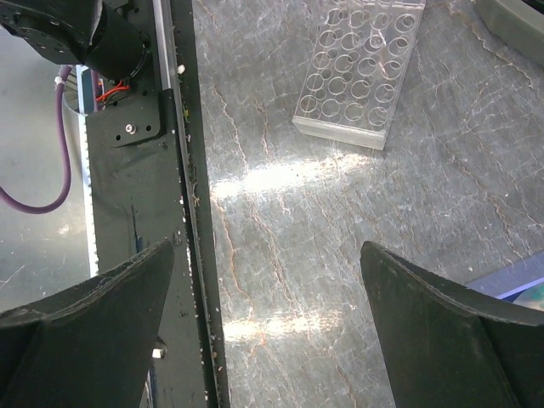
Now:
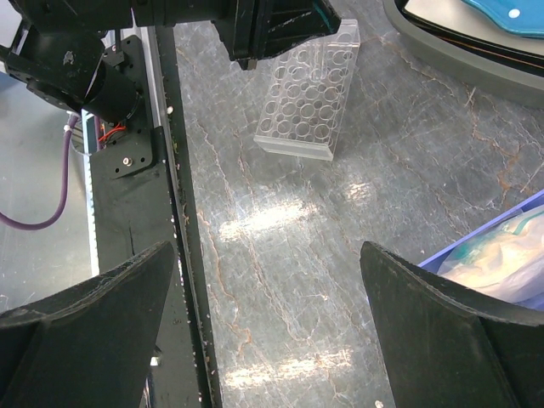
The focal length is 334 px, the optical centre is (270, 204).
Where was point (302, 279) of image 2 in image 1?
[328, 284]
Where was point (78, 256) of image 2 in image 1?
[73, 231]
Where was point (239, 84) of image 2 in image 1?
[267, 46]
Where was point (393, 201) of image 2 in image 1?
[442, 207]
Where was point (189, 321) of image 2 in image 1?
[196, 315]
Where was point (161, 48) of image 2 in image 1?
out of view
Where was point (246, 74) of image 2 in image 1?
[276, 34]
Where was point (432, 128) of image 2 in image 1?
[500, 126]
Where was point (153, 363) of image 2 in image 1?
[155, 355]
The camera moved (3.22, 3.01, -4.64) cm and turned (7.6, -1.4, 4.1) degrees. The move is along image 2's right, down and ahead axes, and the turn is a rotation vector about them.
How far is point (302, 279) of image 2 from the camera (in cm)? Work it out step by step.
Same point in image 1: (328, 284)
Lens distortion: small
With the camera's turn undone = (328, 284) rotated by (-7.6, 1.4, -4.1) degrees = (347, 328)
Shift in y = 328 - 279 = 49 px
Pixels from centre = 328 - 204 = 124 px
Depth = (focal length * move down - pixels from centre * move ahead) / shift = (334 * 3.01 - 124 * (-4.64)) / 49 = (1005.34 - (-575.36)) / 49 = 1580.7 / 49 = 32.3 cm
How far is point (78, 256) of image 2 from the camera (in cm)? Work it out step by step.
Same point in image 1: (73, 231)
Lens distortion: small
With the camera's turn undone = (73, 231) rotated by (-7.6, 1.4, -4.1) degrees = (84, 290)
Shift in y = 290 - 256 = 34 px
Pixels from centre = 290 - 204 = 86 px
Depth = (focal length * move down - pixels from centre * move ahead) / shift = (334 * 3.01 - 86 * (-4.64)) / 34 = (1005.34 - (-399.04)) / 34 = 1404.38 / 34 = 41.3 cm
